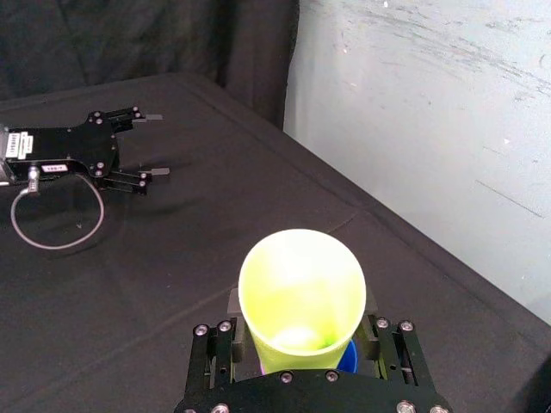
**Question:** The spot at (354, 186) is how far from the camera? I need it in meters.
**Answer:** 0.510

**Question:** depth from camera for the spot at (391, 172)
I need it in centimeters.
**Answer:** 79.0

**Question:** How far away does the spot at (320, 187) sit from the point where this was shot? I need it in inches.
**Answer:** 19.8

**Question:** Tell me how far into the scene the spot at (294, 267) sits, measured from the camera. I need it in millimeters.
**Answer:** 178

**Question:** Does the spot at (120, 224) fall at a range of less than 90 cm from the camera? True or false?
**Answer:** true

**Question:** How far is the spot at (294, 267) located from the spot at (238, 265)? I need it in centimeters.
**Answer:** 21.9

